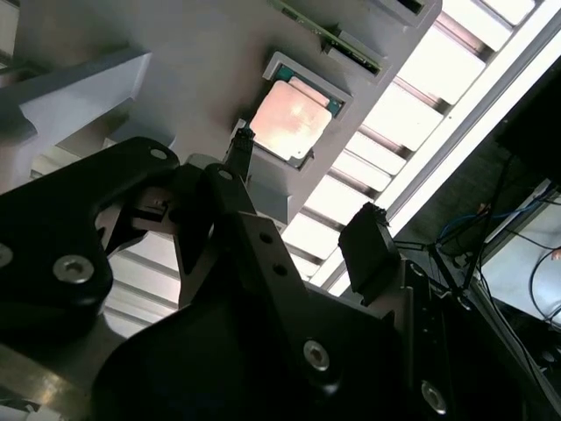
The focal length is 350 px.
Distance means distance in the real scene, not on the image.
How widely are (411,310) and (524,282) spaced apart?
1.48m

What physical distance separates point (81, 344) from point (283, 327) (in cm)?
3.5

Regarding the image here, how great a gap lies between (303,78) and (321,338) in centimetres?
18.0

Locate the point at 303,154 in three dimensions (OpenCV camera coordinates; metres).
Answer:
(0.017, -0.036, 0.235)

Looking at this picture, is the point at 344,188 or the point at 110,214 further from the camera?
the point at 344,188

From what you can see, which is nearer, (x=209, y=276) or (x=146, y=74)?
(x=209, y=276)

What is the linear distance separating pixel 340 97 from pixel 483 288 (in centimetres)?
109.5

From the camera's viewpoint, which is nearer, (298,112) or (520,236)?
(298,112)

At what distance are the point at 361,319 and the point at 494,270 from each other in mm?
1384

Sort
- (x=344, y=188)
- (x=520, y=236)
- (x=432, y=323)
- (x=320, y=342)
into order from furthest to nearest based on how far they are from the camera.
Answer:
(x=520, y=236) > (x=344, y=188) > (x=432, y=323) > (x=320, y=342)

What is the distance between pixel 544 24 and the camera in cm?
21.0

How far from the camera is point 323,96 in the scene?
0.711 ft

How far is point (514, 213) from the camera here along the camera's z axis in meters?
0.97

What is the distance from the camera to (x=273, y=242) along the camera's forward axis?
0.09m

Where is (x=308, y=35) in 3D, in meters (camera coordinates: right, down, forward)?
(0.018, -0.105, 0.209)

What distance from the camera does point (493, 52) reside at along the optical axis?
0.22 meters

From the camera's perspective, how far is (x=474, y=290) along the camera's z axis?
1037mm

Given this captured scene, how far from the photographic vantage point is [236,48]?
214mm

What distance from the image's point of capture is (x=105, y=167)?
8.8 cm

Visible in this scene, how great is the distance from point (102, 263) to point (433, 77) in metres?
0.23

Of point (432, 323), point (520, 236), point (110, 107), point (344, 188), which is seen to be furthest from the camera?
point (520, 236)

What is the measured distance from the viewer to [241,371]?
2.45 inches

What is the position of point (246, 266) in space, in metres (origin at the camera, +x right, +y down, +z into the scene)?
(-0.007, 0.013, 0.079)
